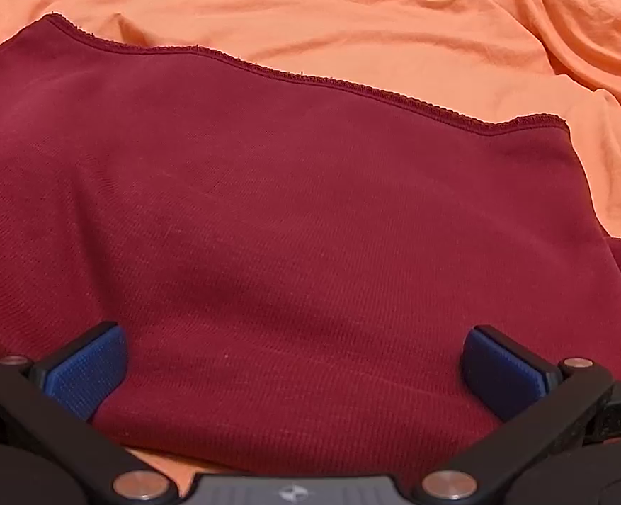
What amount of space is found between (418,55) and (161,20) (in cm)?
26.4

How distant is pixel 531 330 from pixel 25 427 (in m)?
0.162

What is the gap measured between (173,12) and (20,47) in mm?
218

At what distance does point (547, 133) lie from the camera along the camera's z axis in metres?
0.294

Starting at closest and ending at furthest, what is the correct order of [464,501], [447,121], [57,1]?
[464,501] → [447,121] → [57,1]

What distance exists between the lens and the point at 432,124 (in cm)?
30.8

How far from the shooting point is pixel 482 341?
12.4 cm

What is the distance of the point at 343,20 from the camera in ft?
1.863

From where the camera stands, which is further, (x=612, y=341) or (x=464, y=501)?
(x=612, y=341)

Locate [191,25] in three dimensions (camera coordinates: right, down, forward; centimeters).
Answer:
(-11.2, -21.2, 45.3)

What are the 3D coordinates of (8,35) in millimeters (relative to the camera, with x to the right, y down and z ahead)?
(-275, -191, 390)

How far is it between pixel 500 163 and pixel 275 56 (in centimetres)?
24.4

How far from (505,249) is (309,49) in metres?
0.332

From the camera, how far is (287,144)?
25.4 cm

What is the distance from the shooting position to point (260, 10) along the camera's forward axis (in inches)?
21.76

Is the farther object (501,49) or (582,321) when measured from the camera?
(501,49)

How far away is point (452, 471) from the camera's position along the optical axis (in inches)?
2.45

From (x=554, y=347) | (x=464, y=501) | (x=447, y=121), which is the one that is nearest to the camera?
(x=464, y=501)

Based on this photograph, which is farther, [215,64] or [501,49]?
[501,49]

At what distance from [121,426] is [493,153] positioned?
0.253m

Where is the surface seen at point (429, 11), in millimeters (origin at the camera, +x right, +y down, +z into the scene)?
(176, -346, 695)

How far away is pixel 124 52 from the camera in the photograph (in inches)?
13.19

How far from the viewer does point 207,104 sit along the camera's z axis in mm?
284
